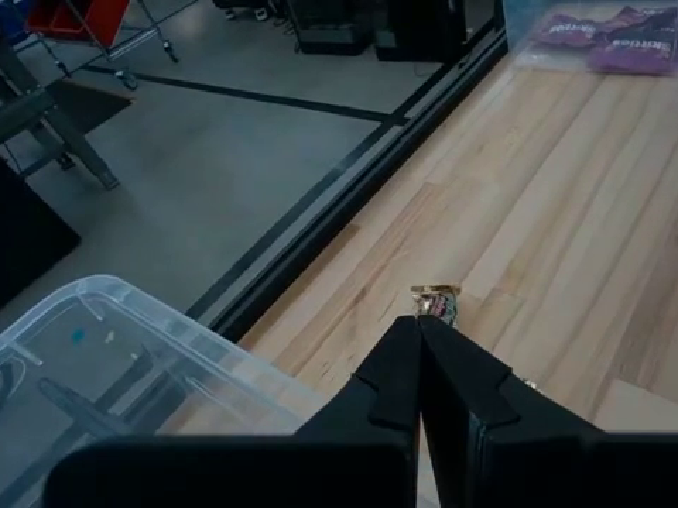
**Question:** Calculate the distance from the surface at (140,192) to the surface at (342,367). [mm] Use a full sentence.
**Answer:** Measured in 3D, the distance from the surface at (140,192) to the surface at (342,367) is 2311mm.

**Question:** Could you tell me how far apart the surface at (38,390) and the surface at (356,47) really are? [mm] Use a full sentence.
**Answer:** In the real scene, the surface at (38,390) and the surface at (356,47) are separated by 2876mm, point to point.

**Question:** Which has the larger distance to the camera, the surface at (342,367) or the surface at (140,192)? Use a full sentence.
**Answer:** Between the surface at (140,192) and the surface at (342,367), the one that lies farther from the camera is the surface at (140,192).

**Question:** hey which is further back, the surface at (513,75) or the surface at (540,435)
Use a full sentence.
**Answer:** Given the surface at (513,75) and the surface at (540,435), the farther one from the lens is the surface at (513,75).

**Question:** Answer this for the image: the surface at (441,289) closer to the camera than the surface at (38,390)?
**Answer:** Nope

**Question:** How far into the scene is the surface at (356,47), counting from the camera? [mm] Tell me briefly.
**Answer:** The depth of the surface at (356,47) is 2780mm.

